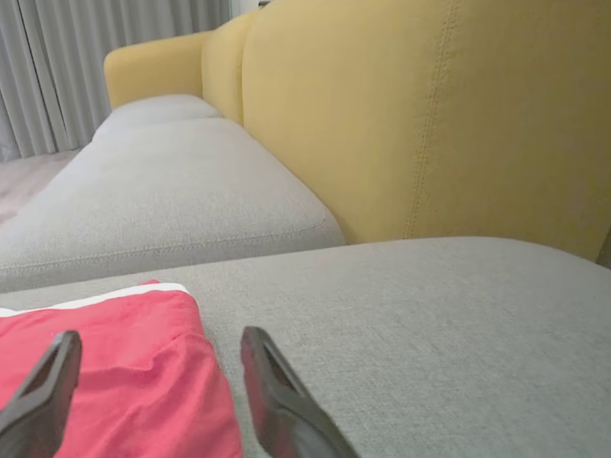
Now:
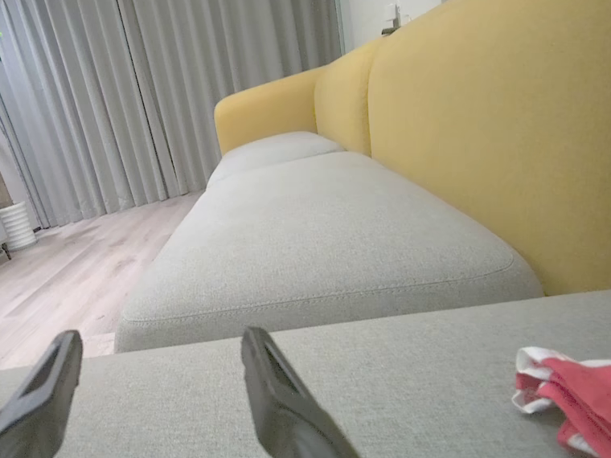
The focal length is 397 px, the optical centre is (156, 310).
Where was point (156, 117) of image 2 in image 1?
[43, 62]
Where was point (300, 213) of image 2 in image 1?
[164, 170]
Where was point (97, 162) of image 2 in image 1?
out of view
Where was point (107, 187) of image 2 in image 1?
out of view
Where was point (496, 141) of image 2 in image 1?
[326, 117]
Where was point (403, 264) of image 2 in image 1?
[239, 220]
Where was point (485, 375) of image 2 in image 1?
[261, 302]
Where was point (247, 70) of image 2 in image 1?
[139, 22]
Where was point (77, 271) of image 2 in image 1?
out of view
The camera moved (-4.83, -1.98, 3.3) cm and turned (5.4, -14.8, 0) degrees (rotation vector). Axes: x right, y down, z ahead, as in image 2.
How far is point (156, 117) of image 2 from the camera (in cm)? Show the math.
Same point in image 1: (43, 62)
Lens distortion: small
Without the rotation = (43, 62) rotated by (-5.4, 14.8, 0) degrees = (151, 119)
Disparity in x = 151 - 156 = -5 px, too small to triangulate
Depth ≈ 333.7 cm
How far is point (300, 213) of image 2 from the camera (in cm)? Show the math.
Same point in image 1: (164, 170)
Lens distortion: small
Without the rotation = (164, 170) rotated by (-5.4, 14.8, 0) degrees = (268, 206)
Disparity in x = 268 - 300 = -32 px
Pixels from centre = 268 - 156 = 112 px
Depth = (focal length × move right - pixels from centre × move ahead) / disparity = (397 × (-4.83) - 112 × 3.3) / (-32) = (-1917.51 - 369.6) / (-32) = -2287.11 / (-32) = 71.5 cm
